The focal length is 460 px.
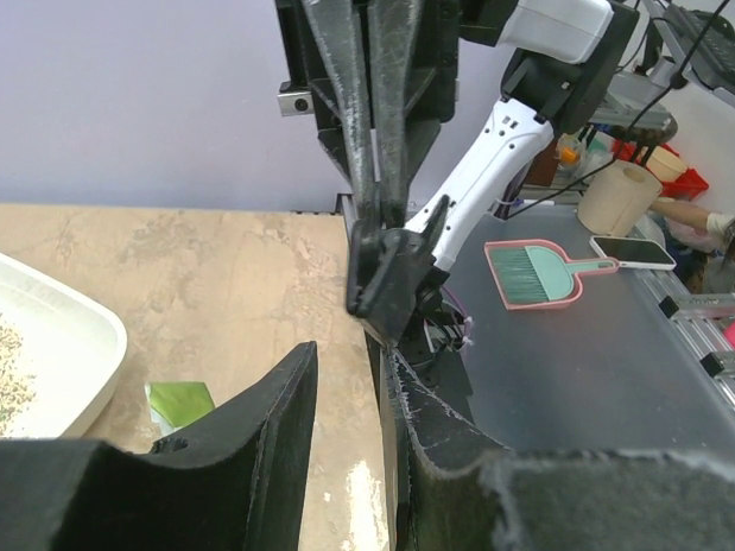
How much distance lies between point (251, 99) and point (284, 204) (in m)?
0.19

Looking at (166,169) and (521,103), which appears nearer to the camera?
(521,103)

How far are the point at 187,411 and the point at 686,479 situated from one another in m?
0.34

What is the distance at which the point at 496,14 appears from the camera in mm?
287

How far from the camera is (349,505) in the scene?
0.47 metres

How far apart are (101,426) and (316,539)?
10.03 inches

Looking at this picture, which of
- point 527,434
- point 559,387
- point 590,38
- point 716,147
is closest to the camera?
point 590,38

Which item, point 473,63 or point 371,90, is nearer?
point 371,90

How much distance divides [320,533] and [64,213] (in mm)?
588

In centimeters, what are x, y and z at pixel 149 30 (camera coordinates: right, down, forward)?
(-28.1, -31.5, 59.4)

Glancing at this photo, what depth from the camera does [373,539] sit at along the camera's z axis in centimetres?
45.6

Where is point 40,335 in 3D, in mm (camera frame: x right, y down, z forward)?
(-386, 71, 545)

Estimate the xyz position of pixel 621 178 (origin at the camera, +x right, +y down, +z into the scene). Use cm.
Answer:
(45.3, -17.2, 81.4)

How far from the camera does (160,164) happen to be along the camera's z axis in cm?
72.8

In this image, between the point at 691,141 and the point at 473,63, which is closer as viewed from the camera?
the point at 473,63

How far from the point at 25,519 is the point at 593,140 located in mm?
1165

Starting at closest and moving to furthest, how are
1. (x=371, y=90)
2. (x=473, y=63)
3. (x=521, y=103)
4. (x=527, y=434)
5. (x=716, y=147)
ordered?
(x=371, y=90), (x=521, y=103), (x=527, y=434), (x=473, y=63), (x=716, y=147)

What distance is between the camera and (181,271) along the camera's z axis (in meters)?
0.65

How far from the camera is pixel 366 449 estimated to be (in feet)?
1.71

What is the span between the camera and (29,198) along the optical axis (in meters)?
0.73

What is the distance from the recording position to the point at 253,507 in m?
0.07

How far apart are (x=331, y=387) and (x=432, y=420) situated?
496 mm

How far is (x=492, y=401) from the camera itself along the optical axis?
582mm
